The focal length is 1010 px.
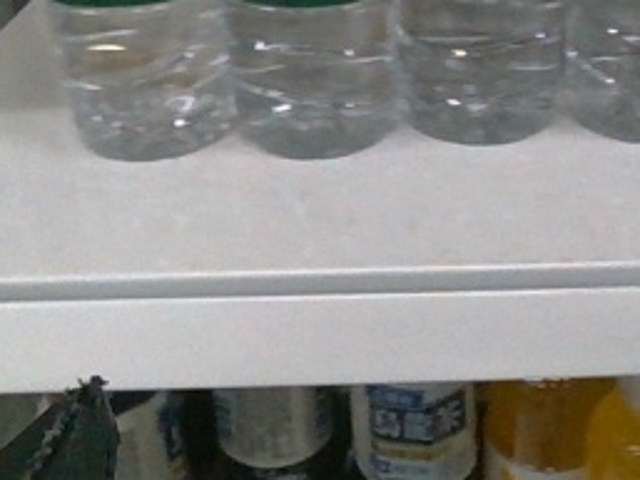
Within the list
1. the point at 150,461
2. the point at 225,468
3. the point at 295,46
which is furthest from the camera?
the point at 225,468

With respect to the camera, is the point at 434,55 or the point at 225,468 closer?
the point at 434,55

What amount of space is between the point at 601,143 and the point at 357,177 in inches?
3.78

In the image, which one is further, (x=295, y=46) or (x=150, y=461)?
(x=150, y=461)

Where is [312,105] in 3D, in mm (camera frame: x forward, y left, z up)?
(366, 2, 49)

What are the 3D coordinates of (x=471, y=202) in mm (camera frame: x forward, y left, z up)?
(341, -52, 13)

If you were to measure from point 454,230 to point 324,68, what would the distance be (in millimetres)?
78

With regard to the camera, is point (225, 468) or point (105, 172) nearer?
point (105, 172)

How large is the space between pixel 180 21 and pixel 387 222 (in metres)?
0.105

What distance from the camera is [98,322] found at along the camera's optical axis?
0.312 m

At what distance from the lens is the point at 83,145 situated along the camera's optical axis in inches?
15.76

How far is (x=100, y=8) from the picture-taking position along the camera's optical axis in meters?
0.349

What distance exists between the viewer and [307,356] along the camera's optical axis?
1.016 feet

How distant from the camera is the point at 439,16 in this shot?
0.357 metres

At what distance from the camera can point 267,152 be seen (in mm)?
384

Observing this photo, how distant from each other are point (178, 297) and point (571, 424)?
0.805ft

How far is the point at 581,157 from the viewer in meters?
0.364

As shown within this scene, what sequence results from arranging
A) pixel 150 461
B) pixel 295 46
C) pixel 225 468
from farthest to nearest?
pixel 225 468 > pixel 150 461 > pixel 295 46

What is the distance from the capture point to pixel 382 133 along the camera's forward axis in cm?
38.2

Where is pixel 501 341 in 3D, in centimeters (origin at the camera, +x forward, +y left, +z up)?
(30.3, -5.5, -3.1)

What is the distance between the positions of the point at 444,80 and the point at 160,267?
130 millimetres

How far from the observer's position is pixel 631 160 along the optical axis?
1.184ft

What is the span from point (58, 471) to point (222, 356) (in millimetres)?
224
